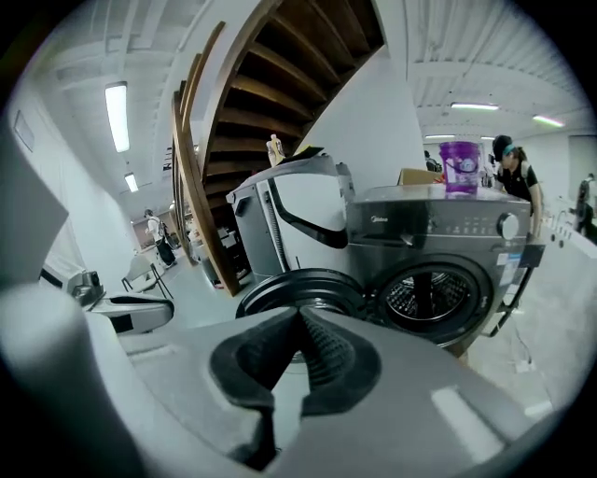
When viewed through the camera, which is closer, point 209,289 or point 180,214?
point 209,289

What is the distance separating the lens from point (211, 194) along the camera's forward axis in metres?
1.452

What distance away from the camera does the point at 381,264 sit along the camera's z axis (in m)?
0.414

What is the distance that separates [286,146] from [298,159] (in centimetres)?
129.7

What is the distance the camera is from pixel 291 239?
2.386 ft

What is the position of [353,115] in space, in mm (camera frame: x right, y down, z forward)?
(610, -1444, 1270)

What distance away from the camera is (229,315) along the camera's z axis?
1241 mm

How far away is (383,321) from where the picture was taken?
18.67 inches

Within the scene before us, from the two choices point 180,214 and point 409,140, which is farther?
point 180,214

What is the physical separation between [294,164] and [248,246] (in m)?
0.573

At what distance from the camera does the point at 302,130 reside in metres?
1.570

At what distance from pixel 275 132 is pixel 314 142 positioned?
55.1 centimetres

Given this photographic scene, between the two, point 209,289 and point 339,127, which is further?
point 209,289

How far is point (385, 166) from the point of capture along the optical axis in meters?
1.363

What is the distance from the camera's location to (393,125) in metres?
1.140

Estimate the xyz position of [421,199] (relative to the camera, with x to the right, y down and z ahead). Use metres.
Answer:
(0.305, -0.101, 0.286)

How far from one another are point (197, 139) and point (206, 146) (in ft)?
1.174

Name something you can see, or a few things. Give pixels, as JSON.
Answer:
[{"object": "purple container", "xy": [459, 167]}, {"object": "person", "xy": [512, 173]}, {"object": "wooden staircase", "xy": [271, 85]}]
